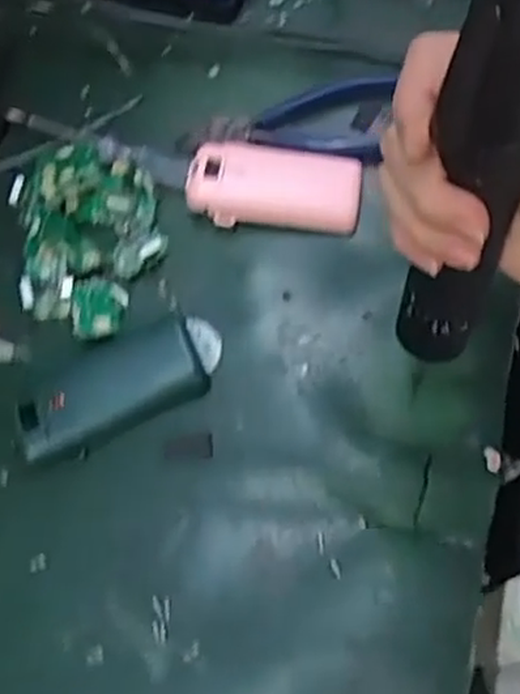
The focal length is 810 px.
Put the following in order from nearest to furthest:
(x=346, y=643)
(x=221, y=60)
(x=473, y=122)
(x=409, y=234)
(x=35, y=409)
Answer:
(x=473, y=122)
(x=409, y=234)
(x=346, y=643)
(x=35, y=409)
(x=221, y=60)

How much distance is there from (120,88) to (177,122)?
0.039 m

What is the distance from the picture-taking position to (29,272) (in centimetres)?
43.8

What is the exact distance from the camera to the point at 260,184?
0.444 meters

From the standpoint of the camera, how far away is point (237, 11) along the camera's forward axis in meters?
0.500

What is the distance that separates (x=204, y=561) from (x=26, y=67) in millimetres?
313

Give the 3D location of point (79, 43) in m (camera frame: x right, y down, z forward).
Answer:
(-0.108, -0.184, 0.491)

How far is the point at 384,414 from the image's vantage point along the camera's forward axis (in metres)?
0.402

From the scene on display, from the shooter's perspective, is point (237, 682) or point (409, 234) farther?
point (237, 682)

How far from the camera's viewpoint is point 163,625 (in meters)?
0.381

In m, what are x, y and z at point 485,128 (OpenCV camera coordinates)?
(0.077, -0.075, 0.262)

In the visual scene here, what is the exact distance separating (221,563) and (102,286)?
0.155m

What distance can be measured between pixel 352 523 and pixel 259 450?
0.056 meters

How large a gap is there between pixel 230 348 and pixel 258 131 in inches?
5.12

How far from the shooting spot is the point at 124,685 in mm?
377

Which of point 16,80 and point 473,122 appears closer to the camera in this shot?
point 473,122

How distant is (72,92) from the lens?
502mm

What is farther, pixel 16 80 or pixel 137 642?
pixel 16 80

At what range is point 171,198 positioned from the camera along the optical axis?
46.0 centimetres

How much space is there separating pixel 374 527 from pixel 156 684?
112 mm

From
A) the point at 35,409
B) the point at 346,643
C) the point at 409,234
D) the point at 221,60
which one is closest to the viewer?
the point at 409,234

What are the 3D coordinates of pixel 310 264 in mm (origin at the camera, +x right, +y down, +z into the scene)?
(28, -46, 438)

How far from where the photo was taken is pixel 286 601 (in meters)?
0.377
